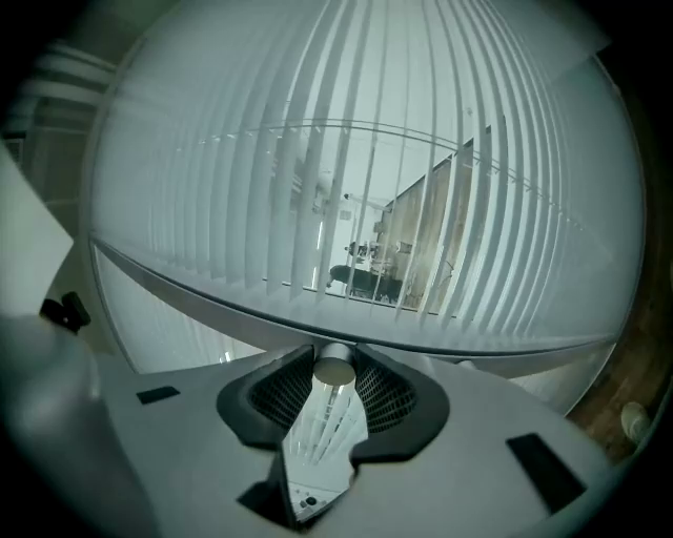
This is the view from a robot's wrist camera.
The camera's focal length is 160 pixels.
What's the depth of the point at <390, 396> in this frame? A rough figure will do.
Answer: 7cm
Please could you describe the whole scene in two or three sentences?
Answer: A wide, round-edged view shows black gripper fingers with a ridged or mesh-like texture over a pale surface, with a shiny, silvery object between them. Beyond them, pale vertical slats hang across a window or glass panel, and a brownish wall and some dark furniture-like shapes show through the gaps. A strip of brown floor is visible at the right, with what looks like a light-coloured shoe near the lower corner.
I want to know how far the point at <334, 368> is from the camera. A rough figure will do.
Answer: 10cm
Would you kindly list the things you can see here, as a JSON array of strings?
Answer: ["vertical blinds", "window or glass panel", "black gripper fingers", "pale surface", "silvery round-ended object between the gripper fingers", "black rectangular patches", "brown floor", "light-coloured shoe"]
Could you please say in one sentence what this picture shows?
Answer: It is a fisheye view from a gripper with black, ridged fingers above a pale surface, facing a window or glass panel covered with vertical slats, through which part of another area can be seen.
